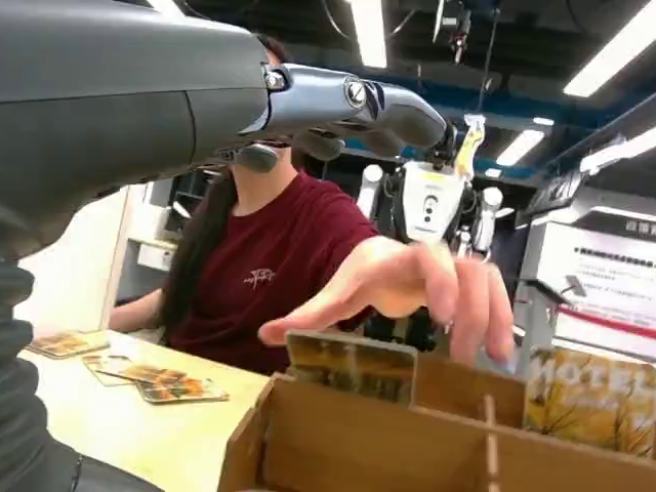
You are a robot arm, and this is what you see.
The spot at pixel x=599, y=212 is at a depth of 5.33m.
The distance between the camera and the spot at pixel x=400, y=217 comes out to 1.97m.
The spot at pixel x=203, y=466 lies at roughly 0.32m from the camera.
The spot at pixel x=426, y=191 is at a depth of 1.92m.
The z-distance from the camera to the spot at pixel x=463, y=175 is 1.93m.
